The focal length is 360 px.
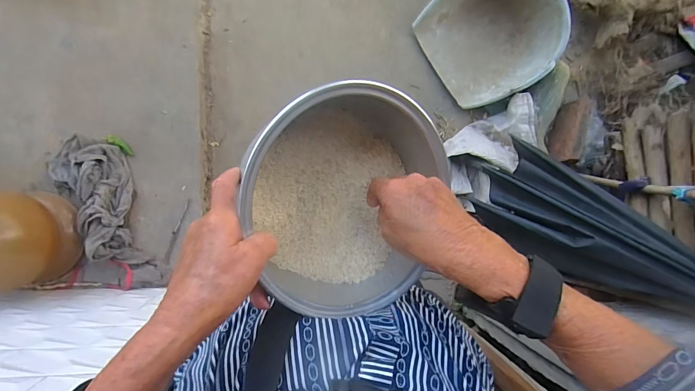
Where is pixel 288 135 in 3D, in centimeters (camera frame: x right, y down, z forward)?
(-6.1, -6.2, 36.5)

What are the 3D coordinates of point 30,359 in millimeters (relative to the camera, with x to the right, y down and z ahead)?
(-515, 267, 577)

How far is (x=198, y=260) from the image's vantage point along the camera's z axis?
0.807 feet

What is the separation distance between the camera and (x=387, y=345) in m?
0.29

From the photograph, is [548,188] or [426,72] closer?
[548,188]

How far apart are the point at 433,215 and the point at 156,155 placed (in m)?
0.96

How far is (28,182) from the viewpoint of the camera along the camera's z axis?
0.94 meters

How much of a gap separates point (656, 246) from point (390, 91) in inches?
31.80

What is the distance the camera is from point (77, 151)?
0.94m

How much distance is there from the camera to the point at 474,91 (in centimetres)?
119.6

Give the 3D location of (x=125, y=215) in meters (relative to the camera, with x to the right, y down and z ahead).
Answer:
(-0.604, 0.055, 0.964)

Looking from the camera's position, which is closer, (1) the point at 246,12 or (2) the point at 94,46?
(2) the point at 94,46

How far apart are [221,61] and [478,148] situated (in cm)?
85.5

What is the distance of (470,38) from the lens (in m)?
1.21

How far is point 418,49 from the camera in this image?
3.885 ft

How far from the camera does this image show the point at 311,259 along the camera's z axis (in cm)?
39.1

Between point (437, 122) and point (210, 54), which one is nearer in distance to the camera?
point (210, 54)

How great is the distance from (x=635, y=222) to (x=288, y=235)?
855 millimetres

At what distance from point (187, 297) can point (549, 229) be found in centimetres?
93.0

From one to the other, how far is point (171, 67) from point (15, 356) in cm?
75.7

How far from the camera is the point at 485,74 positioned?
122.1cm
